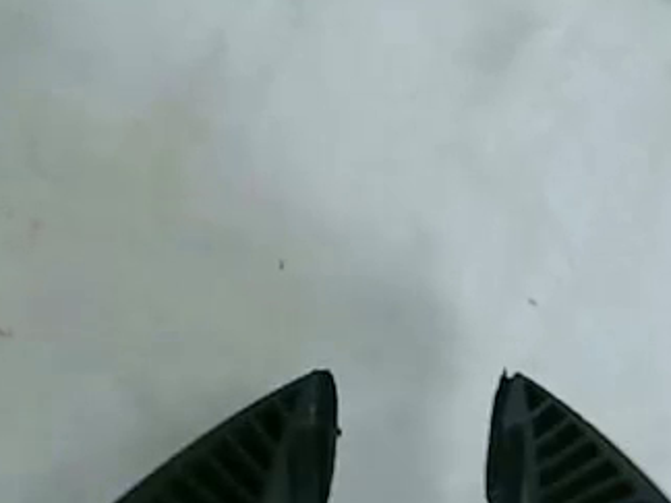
Estimate how far from the lens the surface at 570,92 is.
about 18 cm
Quick one: depth of the surface at 626,197?
about 18 cm
Find the distance between the surface at 462,94 and the camera.
about 18 cm
How far is it from the surface at 626,197 over to the surface at 373,25?
about 6 cm
